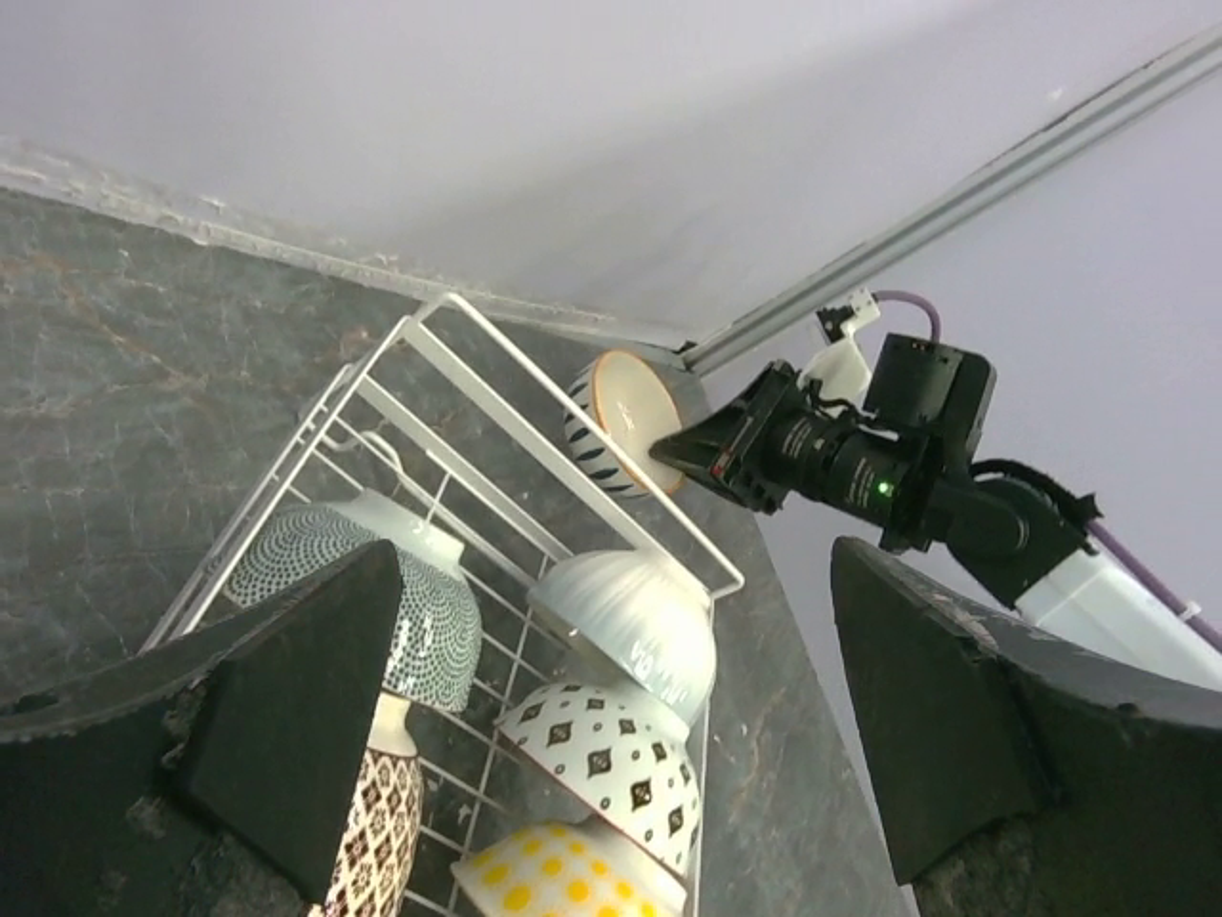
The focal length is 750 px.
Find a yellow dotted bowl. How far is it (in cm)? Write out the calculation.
Position in the image: (548, 870)
Opposite edges: (453, 867), (663, 867)
Apparent size = 663 - 453 = 210 px
Actual size ≈ 8.6 cm
Distance from the camera = focal length * actual size / apparent size = 750 * 8.6 / 210 = 30.7 cm
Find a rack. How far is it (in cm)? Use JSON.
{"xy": [337, 453], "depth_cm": 44.3}
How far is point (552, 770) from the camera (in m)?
0.319
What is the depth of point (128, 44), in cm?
31.8
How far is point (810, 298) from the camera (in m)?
0.856
